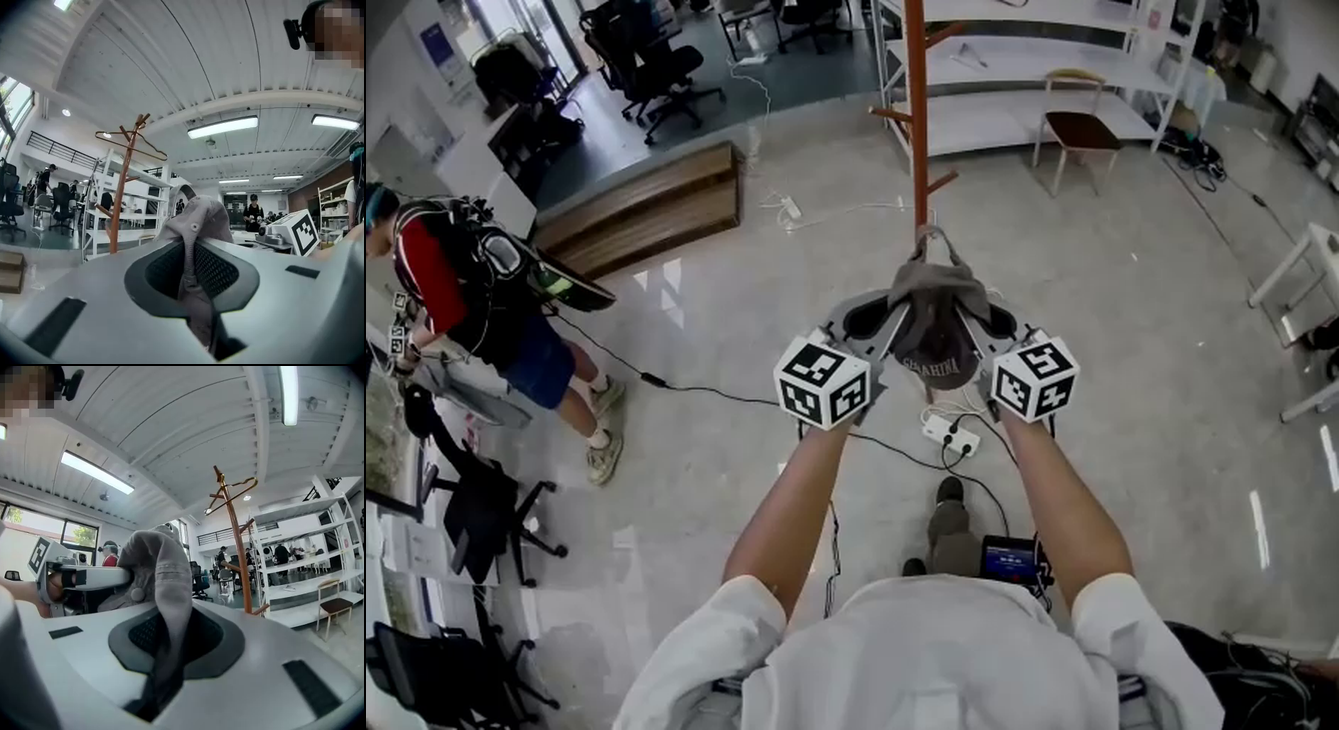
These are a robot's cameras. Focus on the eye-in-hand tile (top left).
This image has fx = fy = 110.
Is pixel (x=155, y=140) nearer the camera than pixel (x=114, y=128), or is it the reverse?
Pixel (x=114, y=128)
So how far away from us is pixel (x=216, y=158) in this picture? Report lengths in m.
3.36 metres
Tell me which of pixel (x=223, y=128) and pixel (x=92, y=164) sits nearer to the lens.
Pixel (x=223, y=128)
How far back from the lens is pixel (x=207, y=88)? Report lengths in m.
1.30 metres
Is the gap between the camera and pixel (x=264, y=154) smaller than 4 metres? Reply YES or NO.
YES
